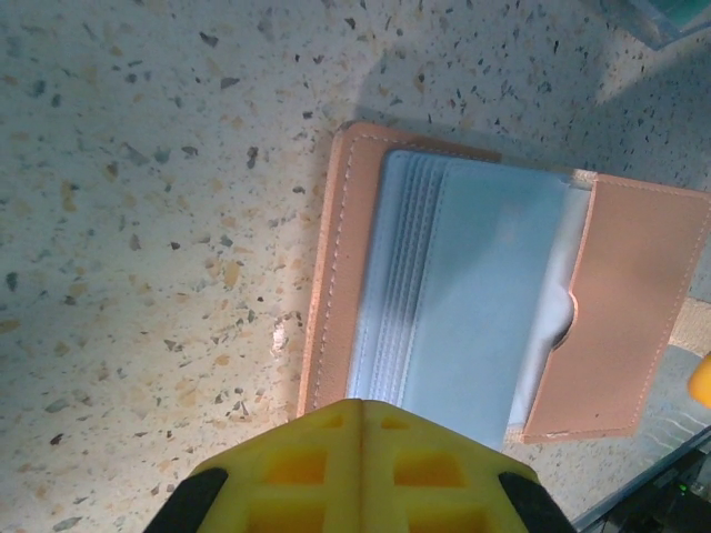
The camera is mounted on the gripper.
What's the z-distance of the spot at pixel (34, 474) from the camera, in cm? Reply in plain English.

The z-distance from the camera to the spot at pixel (34, 474) is 8.0 cm.

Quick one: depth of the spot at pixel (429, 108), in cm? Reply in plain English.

The distance between the lens and the spot at pixel (429, 108) is 11.0 cm.

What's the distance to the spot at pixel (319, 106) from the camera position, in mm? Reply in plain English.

Seen from the camera, the spot at pixel (319, 106) lies at a depth of 92 mm.

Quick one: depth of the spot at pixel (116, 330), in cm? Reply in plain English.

The range from the camera to the spot at pixel (116, 330) is 8.1 cm.

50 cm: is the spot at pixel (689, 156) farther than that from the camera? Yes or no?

No

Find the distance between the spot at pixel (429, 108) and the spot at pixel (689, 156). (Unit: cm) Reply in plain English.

The actual distance between the spot at pixel (429, 108) and the spot at pixel (689, 156) is close to 18.4 cm.

